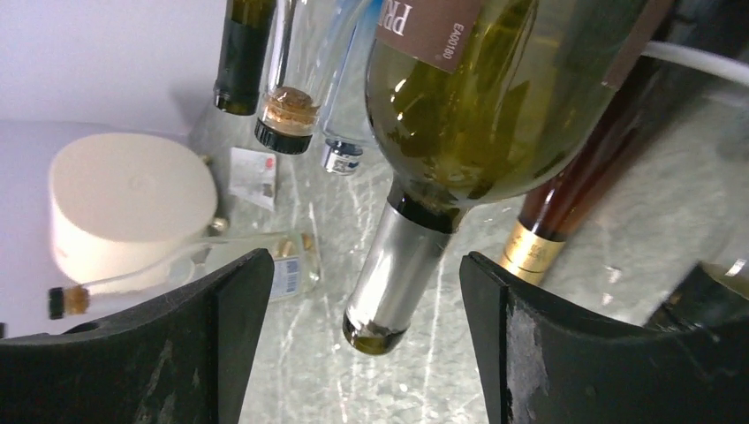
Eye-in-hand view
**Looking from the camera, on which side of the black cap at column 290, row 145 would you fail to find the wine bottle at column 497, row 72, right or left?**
Left.

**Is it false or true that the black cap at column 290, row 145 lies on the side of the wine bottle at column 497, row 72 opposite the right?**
True.

